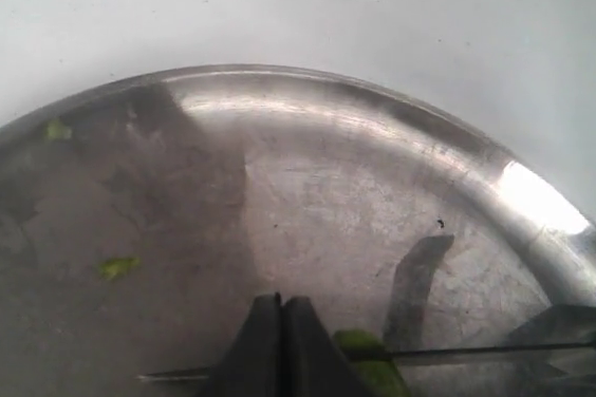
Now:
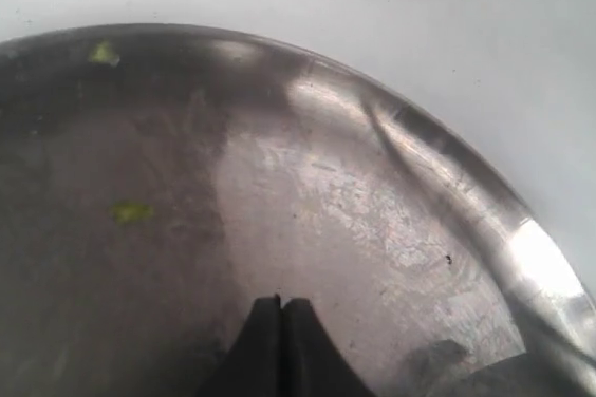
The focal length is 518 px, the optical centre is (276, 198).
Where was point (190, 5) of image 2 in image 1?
[153, 34]
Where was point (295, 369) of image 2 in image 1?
on the gripper
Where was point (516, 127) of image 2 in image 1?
[511, 59]
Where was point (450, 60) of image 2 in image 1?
[428, 10]
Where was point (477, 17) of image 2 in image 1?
out of view
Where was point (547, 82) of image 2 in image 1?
[540, 2]
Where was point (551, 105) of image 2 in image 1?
[547, 24]
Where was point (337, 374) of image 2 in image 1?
on the gripper
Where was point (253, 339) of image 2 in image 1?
on the gripper
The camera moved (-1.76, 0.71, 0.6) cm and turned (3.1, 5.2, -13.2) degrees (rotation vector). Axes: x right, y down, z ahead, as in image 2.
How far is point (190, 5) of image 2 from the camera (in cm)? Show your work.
In image 1: (153, 34)
Lens distortion: small
Corrected for the turn = (153, 34) rotated by (-3.1, -5.2, 13.2) degrees = (143, 32)
Parallax in x = 143 - 190 = -47 px
Pixels from centre = 143 - 276 = -133 px
Depth = (focal length * move right - pixels from centre * move ahead) / parallax = (518 * (-1.76) - (-133) * 0.6) / (-47) = (-911.68 - (-79.8)) / (-47) = -831.88 / (-47) = 17.7 cm
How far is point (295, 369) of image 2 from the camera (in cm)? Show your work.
In image 1: it moves with the camera, so can't triangulate
Estimated depth: about 8.6 cm
